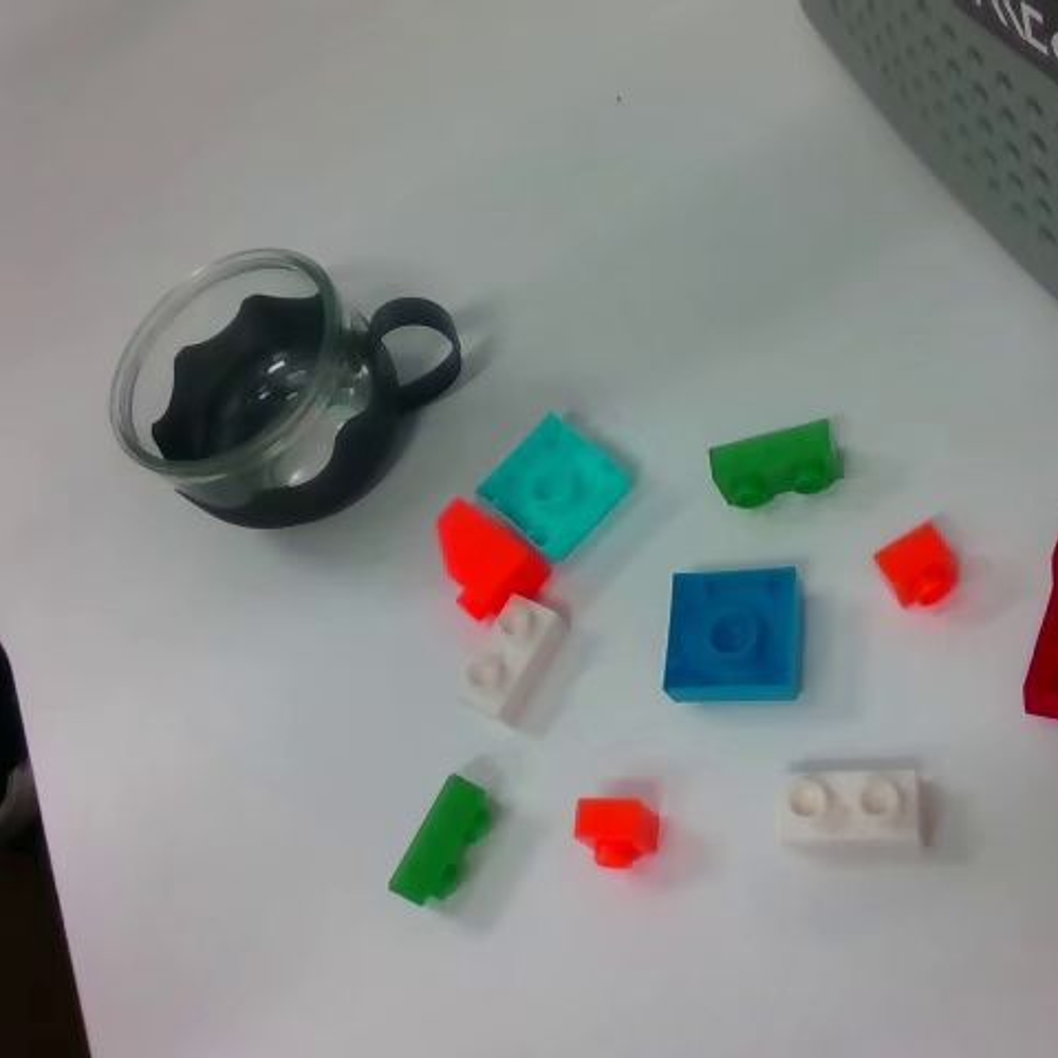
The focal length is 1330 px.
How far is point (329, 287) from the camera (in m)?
0.38
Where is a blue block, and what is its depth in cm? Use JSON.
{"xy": [730, 631], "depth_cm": 32.9}
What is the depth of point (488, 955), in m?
0.32
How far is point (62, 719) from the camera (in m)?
0.41
